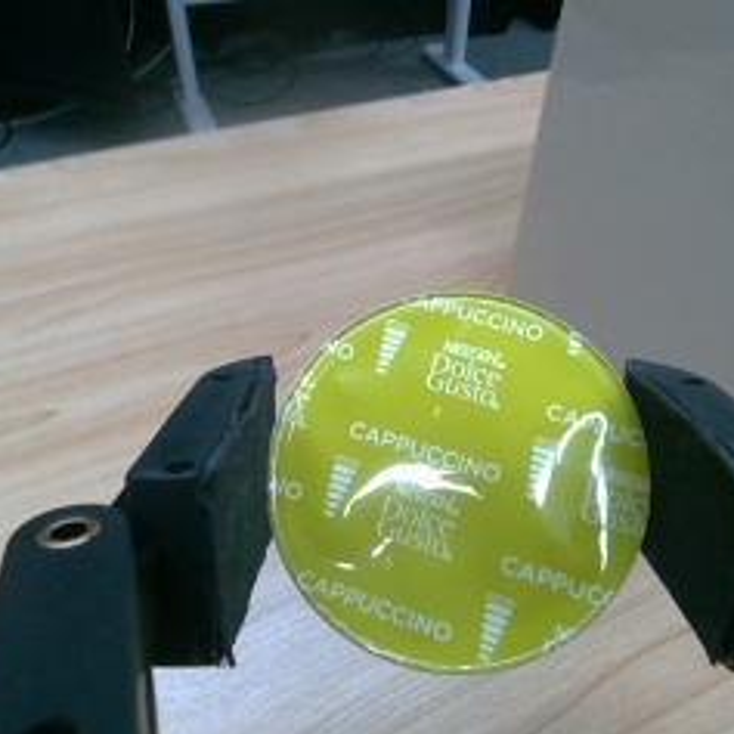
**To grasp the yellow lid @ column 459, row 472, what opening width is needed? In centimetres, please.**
~4.9 centimetres

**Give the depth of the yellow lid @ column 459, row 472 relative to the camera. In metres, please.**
~0.086 metres

